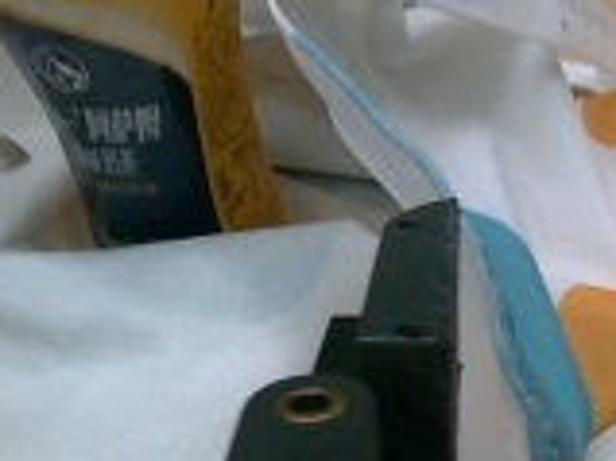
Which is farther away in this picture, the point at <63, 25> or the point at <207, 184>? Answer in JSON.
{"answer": "point at <207, 184>"}
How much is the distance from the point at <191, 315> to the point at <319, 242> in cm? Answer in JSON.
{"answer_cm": 3.4}
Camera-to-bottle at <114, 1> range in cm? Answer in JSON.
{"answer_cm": 19.0}
